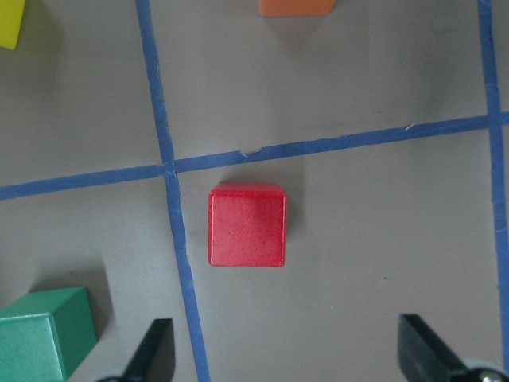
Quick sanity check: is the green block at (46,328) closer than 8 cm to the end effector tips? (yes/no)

No.

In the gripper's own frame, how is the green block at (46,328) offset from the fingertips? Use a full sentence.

Shift 14.8 cm to the left, 4.0 cm down and 7.5 cm forward.

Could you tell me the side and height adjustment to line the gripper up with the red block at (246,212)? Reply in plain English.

Needs 1.8 cm to the left and 3.6 cm up to point at the red block at (246,212).

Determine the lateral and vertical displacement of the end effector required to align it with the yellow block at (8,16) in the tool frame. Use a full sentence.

Move 18.0 cm to the left and 16.5 cm up to align with the yellow block at (8,16).

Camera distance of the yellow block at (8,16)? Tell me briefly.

Depth: 24.7 cm.

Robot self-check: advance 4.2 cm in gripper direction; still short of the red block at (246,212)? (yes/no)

Yes.

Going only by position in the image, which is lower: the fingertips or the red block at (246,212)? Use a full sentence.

The fingertips are lower in the image.

